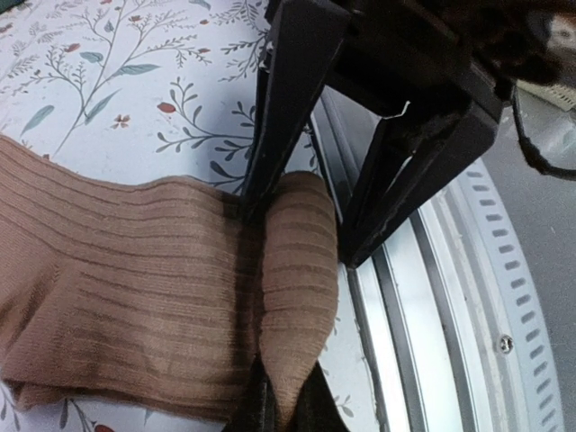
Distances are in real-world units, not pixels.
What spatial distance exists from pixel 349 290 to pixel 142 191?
0.310 ft

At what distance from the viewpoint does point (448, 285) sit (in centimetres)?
13.4

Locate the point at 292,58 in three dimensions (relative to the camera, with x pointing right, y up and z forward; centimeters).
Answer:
(0.2, 4.4, 8.1)

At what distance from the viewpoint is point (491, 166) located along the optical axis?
0.619 feet

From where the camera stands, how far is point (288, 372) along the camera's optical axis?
7.1 centimetres

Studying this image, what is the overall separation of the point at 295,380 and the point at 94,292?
0.073 m

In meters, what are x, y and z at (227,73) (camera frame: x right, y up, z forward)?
(-0.035, 0.084, 0.172)

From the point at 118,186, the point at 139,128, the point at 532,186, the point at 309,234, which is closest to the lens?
the point at 309,234

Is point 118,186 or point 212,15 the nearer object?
point 118,186

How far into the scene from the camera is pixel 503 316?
13.1 cm

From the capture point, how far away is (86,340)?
79 mm

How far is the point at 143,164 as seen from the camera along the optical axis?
5.12 inches

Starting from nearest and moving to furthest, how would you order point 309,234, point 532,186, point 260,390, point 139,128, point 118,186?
point 260,390 → point 309,234 → point 118,186 → point 139,128 → point 532,186

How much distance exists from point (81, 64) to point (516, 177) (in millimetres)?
323

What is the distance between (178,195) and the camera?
111mm

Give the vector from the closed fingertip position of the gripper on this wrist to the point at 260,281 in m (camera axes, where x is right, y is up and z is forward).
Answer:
(-0.009, 0.027, 0.014)

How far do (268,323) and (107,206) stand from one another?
0.260ft

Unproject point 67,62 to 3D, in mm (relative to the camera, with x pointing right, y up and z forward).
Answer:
(-145, 100, 153)

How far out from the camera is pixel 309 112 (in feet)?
0.295

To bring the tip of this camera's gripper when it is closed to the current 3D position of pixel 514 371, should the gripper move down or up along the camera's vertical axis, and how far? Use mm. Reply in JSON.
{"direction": "down", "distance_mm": 33}

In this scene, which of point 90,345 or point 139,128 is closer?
point 90,345

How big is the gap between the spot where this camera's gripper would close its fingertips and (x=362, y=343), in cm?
3.7

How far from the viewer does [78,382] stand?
2.83 inches

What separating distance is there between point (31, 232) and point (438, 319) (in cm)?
18.0

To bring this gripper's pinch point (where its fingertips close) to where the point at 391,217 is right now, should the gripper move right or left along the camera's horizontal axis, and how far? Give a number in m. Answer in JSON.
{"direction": "right", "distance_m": 0.039}

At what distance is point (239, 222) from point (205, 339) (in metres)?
0.046
